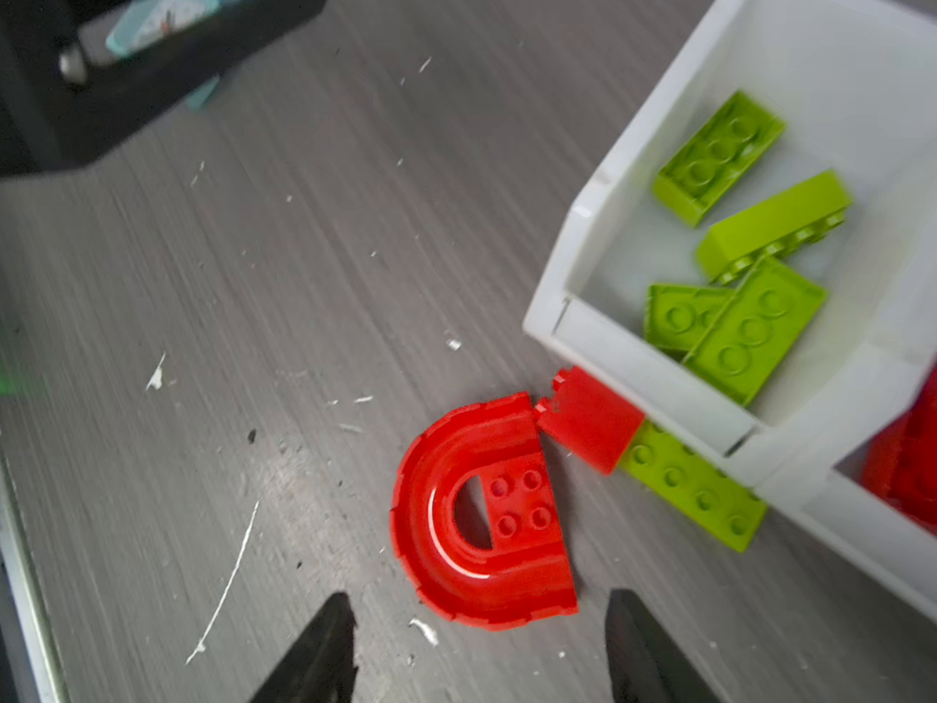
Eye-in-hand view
The lime green brick at pixel (739, 133) is located twenty-six centimetres from the end effector's fingertips.
Horizontally, the red lego at pixel (587, 418) is offset from the gripper to the right.
The camera's distance to the red lego at pixel (587, 418) comes out to twenty-two centimetres.
